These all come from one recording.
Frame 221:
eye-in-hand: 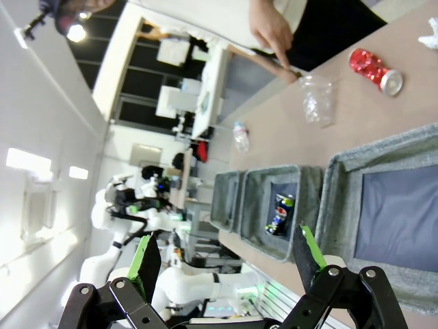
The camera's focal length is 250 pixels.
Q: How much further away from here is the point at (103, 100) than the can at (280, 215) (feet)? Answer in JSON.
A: {"result_ft": 15.7}
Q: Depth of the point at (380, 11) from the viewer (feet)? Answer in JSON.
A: {"result_ft": 4.0}
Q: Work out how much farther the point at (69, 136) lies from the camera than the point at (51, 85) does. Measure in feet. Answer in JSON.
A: {"result_ft": 3.1}
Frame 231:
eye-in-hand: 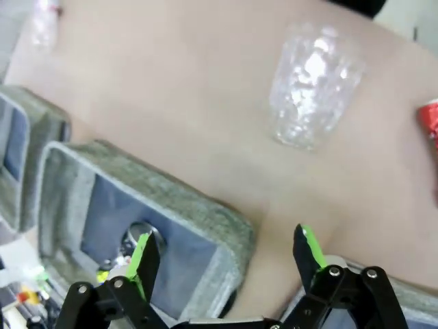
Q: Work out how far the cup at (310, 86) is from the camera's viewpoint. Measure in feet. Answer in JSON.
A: {"result_ft": 0.7}
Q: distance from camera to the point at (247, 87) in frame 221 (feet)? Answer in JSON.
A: {"result_ft": 12.4}
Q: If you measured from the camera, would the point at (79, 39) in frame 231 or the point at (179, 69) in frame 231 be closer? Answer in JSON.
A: {"result": "point at (179, 69) in frame 231"}
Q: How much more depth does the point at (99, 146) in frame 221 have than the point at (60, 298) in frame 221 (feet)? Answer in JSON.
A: {"result_ft": 7.0}
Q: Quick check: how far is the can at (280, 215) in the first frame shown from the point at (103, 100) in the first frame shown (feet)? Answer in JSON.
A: {"result_ft": 19.3}
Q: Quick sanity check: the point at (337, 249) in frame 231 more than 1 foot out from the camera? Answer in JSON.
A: {"result": false}
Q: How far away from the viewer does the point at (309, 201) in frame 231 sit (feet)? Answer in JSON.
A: {"result_ft": 0.9}
